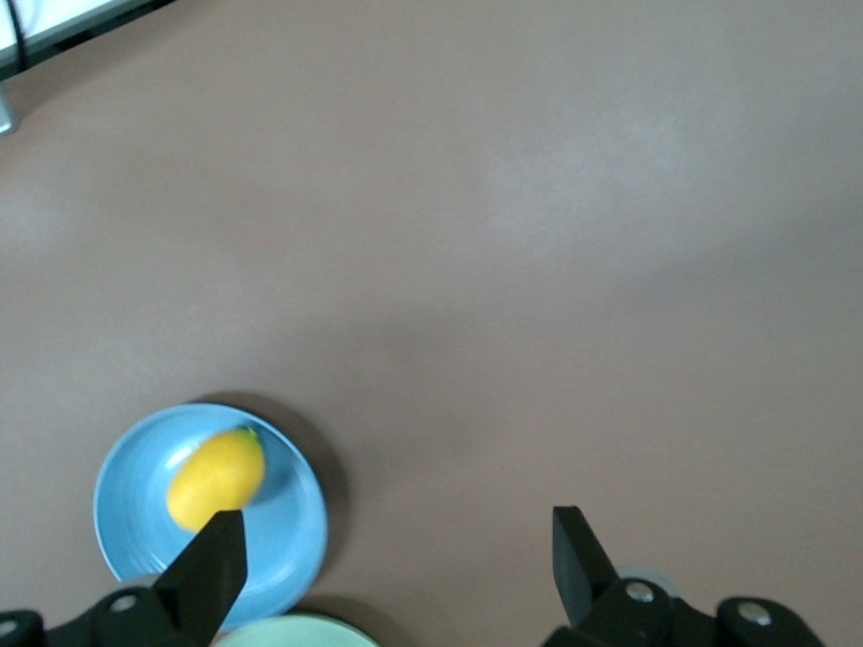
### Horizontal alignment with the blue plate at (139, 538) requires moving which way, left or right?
left

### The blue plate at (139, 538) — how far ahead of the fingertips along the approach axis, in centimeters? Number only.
27.1

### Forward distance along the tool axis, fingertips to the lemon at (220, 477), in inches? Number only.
9.2

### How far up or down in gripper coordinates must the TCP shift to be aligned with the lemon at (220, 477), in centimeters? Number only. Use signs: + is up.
-8.7

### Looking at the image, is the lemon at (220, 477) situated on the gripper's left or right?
left

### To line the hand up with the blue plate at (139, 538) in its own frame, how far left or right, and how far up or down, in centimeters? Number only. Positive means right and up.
[-24.3, -15.8]

